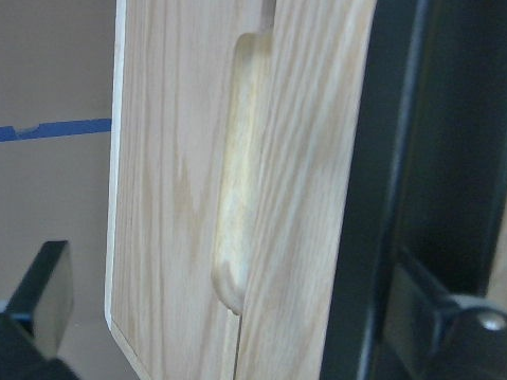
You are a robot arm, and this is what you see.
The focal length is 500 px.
Measured along the approach axis, the fingertips are short of the slot cut-out at <238, 176> by 2.7 inches.
The slot cut-out at <238, 176> is positioned to the gripper's right.
